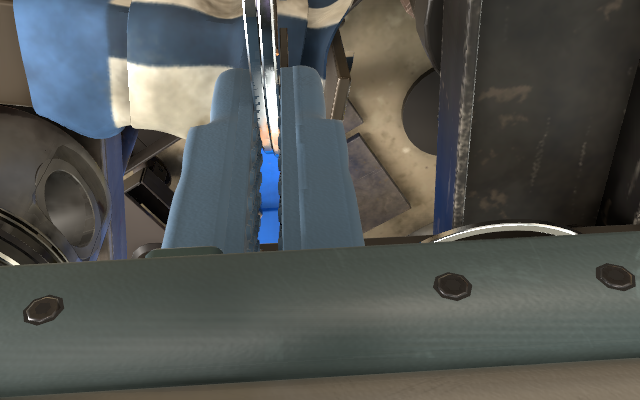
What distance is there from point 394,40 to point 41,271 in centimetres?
77.4

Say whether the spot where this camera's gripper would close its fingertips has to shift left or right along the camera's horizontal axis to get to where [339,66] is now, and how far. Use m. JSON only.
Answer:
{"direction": "right", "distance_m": 0.022}

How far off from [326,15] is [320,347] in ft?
0.79

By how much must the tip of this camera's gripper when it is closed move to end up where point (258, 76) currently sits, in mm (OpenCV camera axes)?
(0, 0, -31)

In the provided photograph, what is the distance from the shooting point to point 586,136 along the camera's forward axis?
277 mm

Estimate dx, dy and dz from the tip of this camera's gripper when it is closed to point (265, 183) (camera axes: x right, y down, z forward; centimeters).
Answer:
(-3.4, 1.3, 35.5)

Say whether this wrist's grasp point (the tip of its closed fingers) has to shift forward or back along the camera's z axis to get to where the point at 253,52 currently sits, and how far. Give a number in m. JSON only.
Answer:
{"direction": "back", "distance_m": 0.035}

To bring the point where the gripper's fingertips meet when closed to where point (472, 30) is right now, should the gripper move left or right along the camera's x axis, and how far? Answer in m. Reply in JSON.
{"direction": "right", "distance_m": 0.068}

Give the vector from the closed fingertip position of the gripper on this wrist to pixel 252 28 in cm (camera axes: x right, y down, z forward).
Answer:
(-0.1, -0.8, -3.9)

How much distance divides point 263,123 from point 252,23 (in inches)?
1.14

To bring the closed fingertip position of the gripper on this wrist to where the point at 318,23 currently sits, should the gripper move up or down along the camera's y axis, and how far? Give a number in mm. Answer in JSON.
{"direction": "up", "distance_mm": 56}

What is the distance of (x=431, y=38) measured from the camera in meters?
0.25

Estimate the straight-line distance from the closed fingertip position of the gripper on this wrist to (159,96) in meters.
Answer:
0.13

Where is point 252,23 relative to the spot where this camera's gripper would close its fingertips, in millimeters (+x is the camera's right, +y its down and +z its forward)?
(0, -9, -40)

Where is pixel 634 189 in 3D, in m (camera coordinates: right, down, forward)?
(0.145, -0.005, 0.269)

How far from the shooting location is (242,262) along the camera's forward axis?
7.7 centimetres

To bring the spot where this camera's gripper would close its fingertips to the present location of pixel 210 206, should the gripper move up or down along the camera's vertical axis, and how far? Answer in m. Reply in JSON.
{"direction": "down", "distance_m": 0.029}

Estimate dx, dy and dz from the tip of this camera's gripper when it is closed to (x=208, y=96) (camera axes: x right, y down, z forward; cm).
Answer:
(-4.1, -2.3, 12.6)

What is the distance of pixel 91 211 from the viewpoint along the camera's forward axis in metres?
0.32

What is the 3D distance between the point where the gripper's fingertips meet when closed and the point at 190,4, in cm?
13.0
